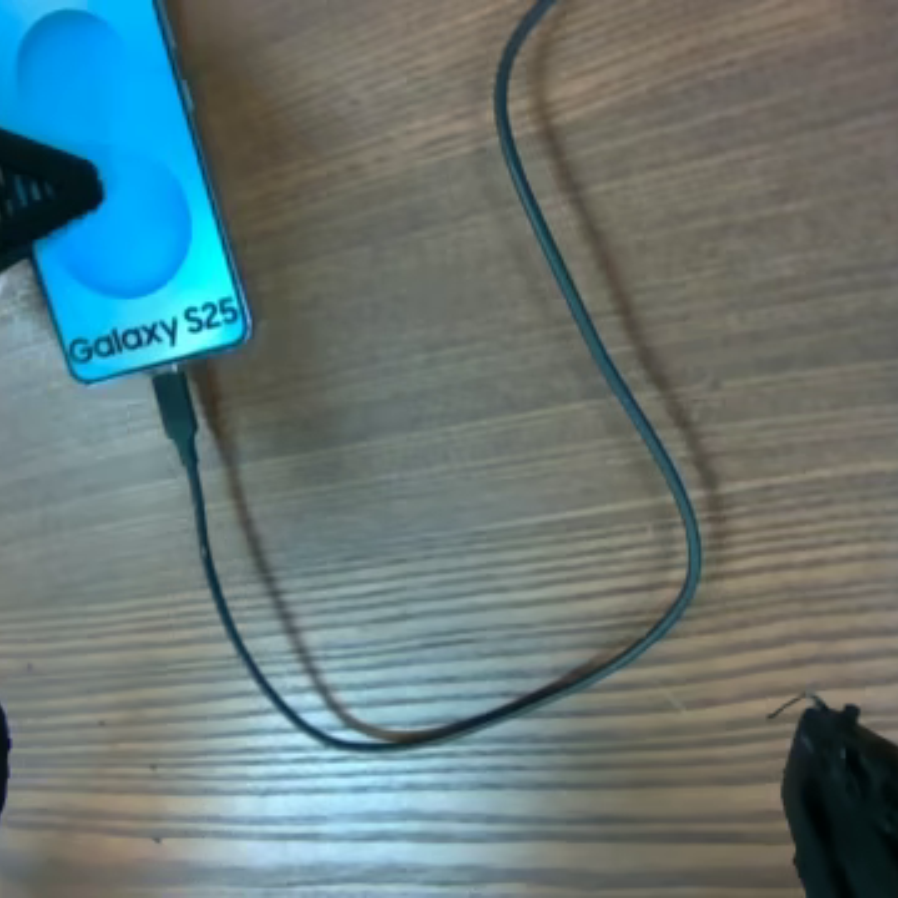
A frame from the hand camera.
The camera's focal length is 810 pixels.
Is the phone left or right of the robot hand?
A) right B) left
B) left
would 39 cm of forward travel leave the gripper short of the phone
A) No B) Yes
A) No
wrist cam says up or down from the tool axis for the phone?
A) up B) down
A) up
